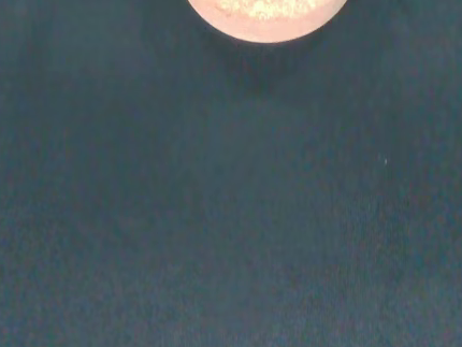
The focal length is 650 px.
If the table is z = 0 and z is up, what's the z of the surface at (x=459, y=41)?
0.0 cm.

